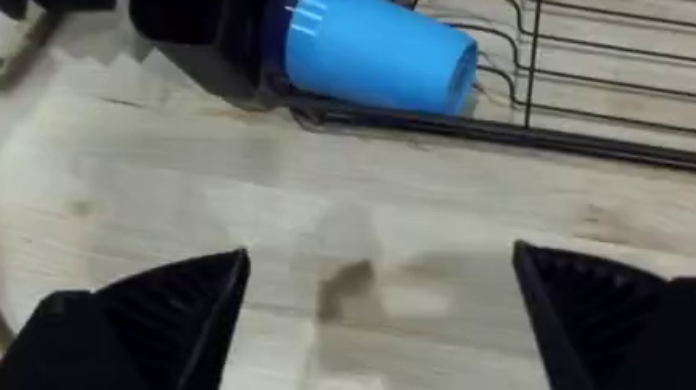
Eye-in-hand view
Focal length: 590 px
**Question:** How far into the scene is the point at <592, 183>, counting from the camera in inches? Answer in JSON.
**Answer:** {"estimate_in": 16.9}

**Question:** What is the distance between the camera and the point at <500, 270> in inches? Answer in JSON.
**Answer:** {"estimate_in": 16.6}

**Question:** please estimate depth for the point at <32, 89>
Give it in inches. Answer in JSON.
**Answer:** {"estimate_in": 18.2}

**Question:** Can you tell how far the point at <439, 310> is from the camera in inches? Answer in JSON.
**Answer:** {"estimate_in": 16.5}

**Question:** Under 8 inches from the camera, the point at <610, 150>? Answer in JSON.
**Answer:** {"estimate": false}

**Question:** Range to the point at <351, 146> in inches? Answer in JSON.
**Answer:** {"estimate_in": 17.4}

